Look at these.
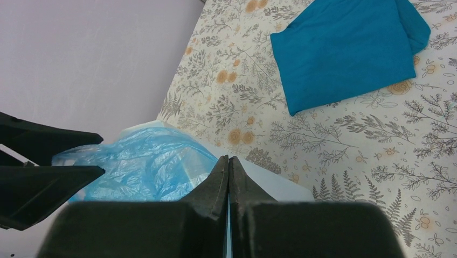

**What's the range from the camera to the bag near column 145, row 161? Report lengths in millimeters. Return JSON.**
{"answer_mm": 207}

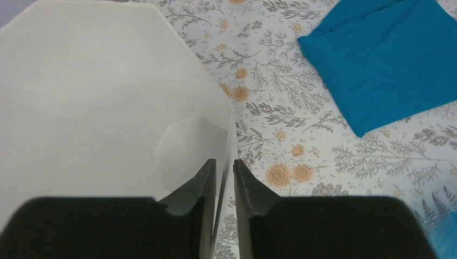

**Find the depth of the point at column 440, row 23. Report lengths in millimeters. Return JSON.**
{"answer_mm": 367}

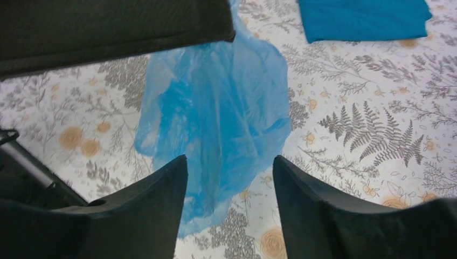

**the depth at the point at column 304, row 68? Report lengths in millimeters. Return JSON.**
{"answer_mm": 400}

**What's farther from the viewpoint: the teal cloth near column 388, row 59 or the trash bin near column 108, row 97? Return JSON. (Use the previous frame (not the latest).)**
{"answer": "teal cloth"}

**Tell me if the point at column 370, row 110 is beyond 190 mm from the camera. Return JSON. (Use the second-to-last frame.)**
{"answer": true}

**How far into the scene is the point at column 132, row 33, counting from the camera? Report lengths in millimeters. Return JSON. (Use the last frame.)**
{"answer_mm": 70}

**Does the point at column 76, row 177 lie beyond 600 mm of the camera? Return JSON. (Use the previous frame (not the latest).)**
{"answer": false}

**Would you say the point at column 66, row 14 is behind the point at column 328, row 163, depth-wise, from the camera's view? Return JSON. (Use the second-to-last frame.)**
{"answer": false}

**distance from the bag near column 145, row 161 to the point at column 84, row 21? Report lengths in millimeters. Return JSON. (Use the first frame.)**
{"answer_mm": 618}

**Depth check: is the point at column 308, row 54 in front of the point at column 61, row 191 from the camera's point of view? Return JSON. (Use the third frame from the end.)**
{"answer": false}

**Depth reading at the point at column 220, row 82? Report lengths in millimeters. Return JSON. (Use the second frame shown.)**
{"answer_mm": 435}

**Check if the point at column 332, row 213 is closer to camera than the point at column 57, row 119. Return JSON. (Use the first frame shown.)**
{"answer": true}

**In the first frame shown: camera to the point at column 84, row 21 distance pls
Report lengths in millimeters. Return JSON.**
{"answer_mm": 624}

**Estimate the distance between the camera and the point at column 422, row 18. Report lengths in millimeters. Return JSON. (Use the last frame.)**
{"answer_mm": 405}

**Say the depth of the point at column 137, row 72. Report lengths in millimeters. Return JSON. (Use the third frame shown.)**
{"answer_mm": 412}

